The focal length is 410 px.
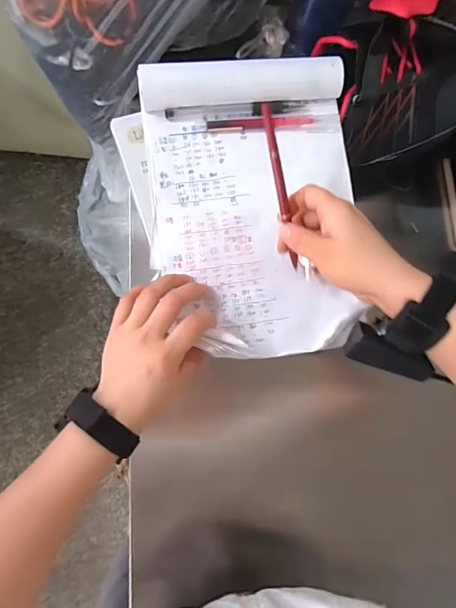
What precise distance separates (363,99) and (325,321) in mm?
222

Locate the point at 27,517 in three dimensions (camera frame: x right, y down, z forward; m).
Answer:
(-0.151, 0.161, 0.311)

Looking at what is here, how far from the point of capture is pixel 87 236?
2.495 ft

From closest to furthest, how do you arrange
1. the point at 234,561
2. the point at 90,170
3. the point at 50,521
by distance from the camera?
1. the point at 50,521
2. the point at 234,561
3. the point at 90,170

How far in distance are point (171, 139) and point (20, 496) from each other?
332 millimetres

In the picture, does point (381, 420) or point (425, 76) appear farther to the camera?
point (381, 420)

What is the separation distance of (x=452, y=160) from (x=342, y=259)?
0.31 m

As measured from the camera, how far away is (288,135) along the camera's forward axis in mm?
404

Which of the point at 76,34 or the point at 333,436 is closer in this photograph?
the point at 76,34

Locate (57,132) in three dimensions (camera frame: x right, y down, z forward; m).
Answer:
(-0.466, -0.471, 1.128)

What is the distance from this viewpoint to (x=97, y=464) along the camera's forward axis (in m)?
0.34

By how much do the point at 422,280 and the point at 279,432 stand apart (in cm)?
47.0

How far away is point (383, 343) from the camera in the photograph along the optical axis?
34.3 cm

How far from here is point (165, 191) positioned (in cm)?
39.0

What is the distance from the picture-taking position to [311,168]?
1.334 ft

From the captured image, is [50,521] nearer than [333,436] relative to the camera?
Yes

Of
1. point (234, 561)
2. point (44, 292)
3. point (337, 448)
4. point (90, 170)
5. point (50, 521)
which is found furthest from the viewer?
point (44, 292)

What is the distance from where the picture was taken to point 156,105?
0.39 meters

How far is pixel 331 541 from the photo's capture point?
2.044 feet

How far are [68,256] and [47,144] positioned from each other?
31.6cm

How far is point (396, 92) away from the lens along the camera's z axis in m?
0.41

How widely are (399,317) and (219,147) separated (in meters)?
0.23

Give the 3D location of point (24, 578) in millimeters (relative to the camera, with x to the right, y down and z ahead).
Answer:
(-149, 201, 302)
